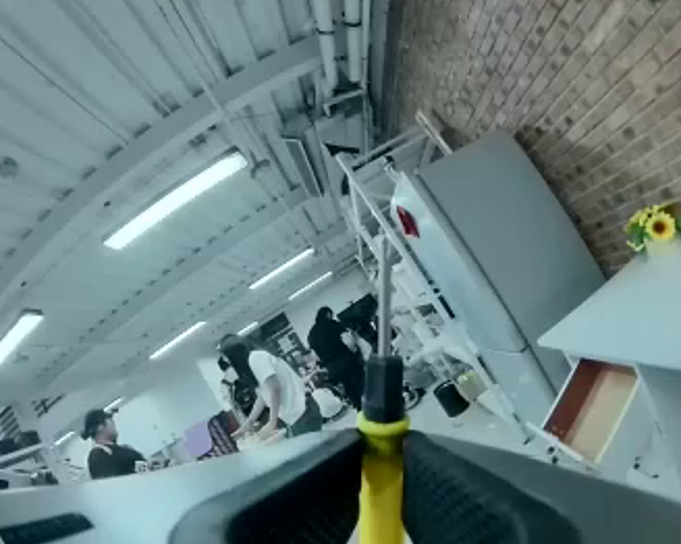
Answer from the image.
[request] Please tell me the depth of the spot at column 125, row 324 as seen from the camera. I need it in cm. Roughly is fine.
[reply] 380 centimetres
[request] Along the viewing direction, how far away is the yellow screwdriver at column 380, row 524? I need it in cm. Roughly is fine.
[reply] 10 centimetres
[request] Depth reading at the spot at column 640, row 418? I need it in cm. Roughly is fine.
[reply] 53 centimetres
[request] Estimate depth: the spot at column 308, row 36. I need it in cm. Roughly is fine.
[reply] 191 centimetres
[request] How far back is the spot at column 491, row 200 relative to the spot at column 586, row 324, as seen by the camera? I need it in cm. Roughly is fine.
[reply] 40 centimetres
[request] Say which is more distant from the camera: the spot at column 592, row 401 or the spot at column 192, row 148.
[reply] the spot at column 192, row 148
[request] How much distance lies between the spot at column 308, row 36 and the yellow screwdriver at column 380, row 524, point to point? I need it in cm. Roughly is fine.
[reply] 251 centimetres
